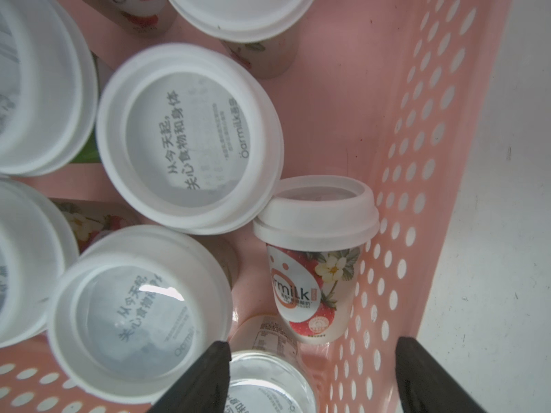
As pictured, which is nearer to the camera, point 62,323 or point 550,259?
point 62,323

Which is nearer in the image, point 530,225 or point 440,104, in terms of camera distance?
point 440,104

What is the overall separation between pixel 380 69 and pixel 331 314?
15.8cm

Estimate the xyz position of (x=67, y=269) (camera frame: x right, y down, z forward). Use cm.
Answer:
(-8.4, 2.4, 10.1)

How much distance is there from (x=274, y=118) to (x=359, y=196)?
0.053m

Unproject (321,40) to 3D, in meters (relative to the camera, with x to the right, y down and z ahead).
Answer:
(0.033, -0.108, 0.163)

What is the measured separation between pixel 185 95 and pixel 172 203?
0.139ft

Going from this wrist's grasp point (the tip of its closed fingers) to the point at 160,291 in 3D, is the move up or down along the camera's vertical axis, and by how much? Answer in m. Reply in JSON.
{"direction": "up", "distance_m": 0.020}

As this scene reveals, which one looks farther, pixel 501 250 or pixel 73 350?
pixel 501 250

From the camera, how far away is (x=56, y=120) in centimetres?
10.5

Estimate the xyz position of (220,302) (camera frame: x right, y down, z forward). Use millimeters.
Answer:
(-25, 42, 109)

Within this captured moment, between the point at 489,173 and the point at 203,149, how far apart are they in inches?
7.95

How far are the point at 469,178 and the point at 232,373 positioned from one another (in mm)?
200

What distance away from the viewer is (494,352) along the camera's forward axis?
6.74 inches

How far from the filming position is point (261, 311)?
0.585 feet

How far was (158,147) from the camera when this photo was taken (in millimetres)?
104

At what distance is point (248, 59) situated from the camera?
131mm

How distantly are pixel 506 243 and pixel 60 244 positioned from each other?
28.0 cm

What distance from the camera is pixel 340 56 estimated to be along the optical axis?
16.3 centimetres

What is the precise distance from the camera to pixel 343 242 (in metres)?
0.109

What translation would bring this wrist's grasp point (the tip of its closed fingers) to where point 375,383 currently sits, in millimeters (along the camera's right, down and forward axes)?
(39, 25, 11)

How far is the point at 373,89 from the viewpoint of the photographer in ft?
0.534

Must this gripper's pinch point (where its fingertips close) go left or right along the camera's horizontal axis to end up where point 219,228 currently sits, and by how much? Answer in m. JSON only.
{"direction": "left", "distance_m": 0.035}

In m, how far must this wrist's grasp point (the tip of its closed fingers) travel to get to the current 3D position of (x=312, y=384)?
0.041

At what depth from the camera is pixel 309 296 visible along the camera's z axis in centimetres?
12.0
